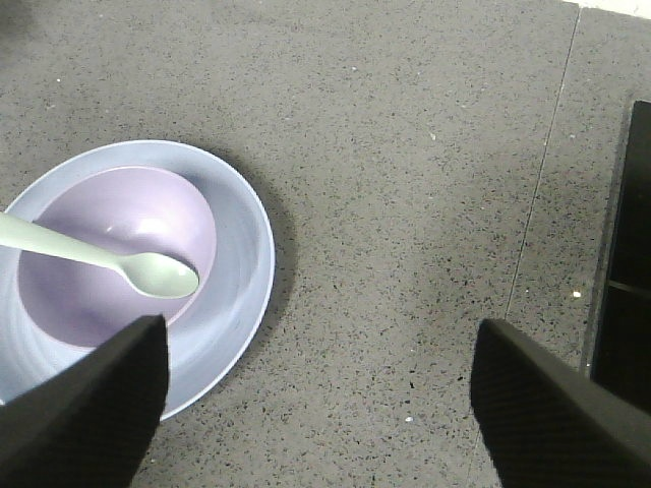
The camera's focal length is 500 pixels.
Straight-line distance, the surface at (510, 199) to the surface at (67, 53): 45.5 cm.
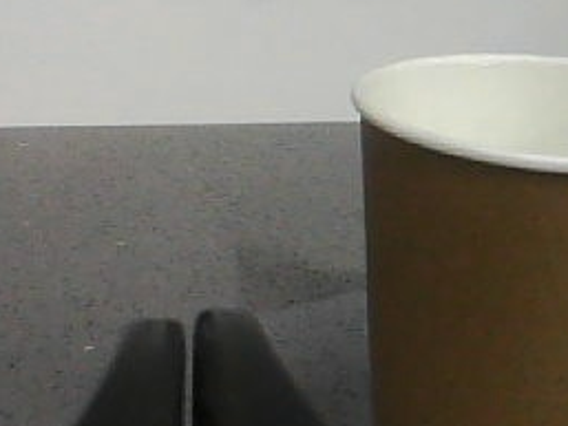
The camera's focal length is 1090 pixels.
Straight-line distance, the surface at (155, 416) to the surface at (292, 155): 53.0 cm.
